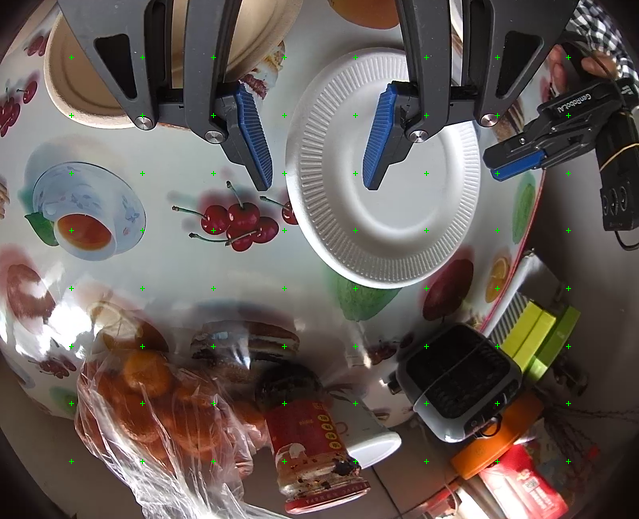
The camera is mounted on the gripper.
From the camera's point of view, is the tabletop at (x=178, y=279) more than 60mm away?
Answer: Yep.
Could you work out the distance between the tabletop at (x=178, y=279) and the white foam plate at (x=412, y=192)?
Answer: It comes to 178mm.
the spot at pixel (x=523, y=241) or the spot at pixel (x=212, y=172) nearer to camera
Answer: The spot at pixel (x=212, y=172) is in front.
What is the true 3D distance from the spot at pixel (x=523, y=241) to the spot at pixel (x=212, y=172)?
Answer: That's roughly 417mm.
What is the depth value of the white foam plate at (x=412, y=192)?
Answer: Depth: 174mm.
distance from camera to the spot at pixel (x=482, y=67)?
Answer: Around 44mm.
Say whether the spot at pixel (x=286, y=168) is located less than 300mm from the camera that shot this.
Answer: Yep.
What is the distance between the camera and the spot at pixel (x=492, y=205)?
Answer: About 228mm.
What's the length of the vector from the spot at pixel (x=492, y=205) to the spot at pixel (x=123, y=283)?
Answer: Best guess: 356mm.
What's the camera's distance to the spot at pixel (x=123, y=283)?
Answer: Somewhere near 132mm.
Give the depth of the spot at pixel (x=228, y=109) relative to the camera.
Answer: Roughly 67mm.
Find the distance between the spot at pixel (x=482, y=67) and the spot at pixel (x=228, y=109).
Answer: Somewhere around 79mm.
